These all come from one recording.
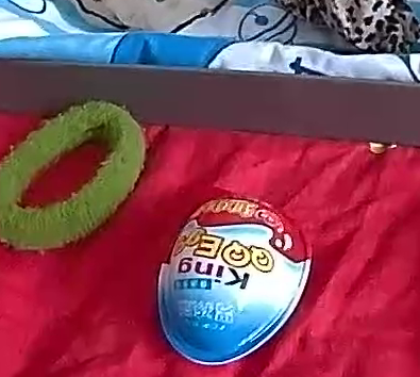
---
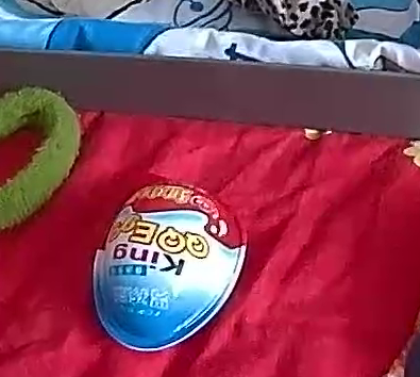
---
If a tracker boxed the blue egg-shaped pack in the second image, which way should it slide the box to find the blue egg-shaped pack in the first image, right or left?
right
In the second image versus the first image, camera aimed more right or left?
right
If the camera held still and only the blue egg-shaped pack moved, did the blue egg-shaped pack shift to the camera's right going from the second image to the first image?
yes
